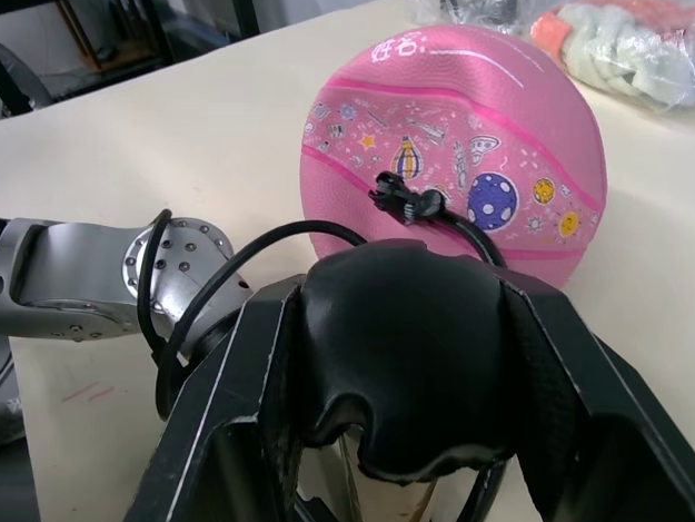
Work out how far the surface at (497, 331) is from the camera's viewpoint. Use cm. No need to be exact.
7 centimeters
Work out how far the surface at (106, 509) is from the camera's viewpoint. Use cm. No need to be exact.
24 centimeters
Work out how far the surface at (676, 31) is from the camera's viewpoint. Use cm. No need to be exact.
45 centimeters
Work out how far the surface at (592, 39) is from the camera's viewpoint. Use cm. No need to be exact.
47 centimeters
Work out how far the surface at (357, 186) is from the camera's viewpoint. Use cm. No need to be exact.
26 centimeters
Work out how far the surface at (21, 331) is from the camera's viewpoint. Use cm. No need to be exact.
22 centimeters
